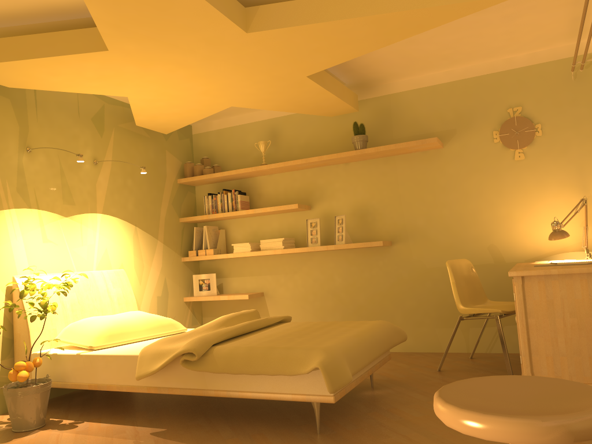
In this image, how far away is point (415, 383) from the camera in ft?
11.1

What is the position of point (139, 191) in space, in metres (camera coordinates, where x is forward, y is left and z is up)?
(4.72, 1.44, 0.28)

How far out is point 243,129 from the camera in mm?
5279

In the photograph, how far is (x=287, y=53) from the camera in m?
3.21

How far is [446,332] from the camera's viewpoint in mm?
4338

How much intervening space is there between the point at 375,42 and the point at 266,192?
2.29 meters

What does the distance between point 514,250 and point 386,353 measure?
5.18ft

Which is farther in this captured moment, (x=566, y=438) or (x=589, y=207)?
(x=589, y=207)

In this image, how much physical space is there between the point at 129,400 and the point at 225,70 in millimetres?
2310

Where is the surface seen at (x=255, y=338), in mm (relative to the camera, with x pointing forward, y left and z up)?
(2987, 237, -679)

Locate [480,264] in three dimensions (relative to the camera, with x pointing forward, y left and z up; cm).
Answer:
(425, -153, -35)

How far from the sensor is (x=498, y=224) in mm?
4200

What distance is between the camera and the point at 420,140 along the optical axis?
4199mm

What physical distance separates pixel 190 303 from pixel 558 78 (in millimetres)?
3895

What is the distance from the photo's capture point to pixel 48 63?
122 inches

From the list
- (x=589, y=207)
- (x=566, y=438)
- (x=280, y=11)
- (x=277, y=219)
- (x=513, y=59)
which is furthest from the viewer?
(x=277, y=219)

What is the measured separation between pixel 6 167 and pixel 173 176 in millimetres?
1824

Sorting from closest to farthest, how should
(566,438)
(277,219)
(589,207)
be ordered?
(566,438) → (589,207) → (277,219)

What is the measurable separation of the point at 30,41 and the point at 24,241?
4.50 feet

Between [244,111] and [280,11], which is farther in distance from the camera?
[244,111]

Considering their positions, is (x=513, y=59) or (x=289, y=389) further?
(x=513, y=59)

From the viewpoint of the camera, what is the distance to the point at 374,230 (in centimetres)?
464

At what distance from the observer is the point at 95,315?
3873 millimetres
